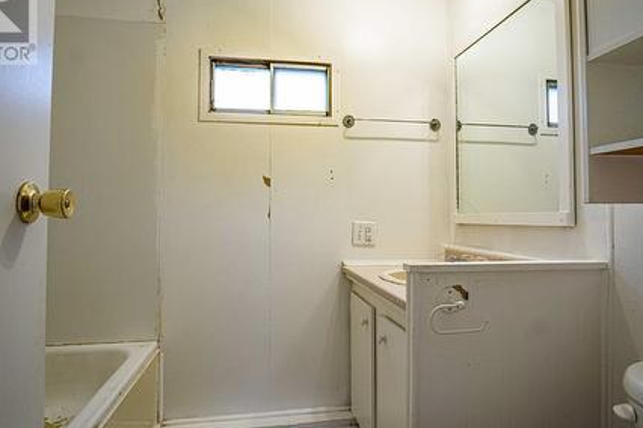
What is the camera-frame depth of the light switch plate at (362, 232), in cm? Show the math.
Edge pixels: (363, 221), (363, 247)
Actual size parallel to the image plane: about 13.7 cm
Size in the image = 247 - 221 = 26 px
Focal length: about 380 px
Depth = focal length * actual size / size in the image = 380 * 13.7 / 26 = 200.2 cm
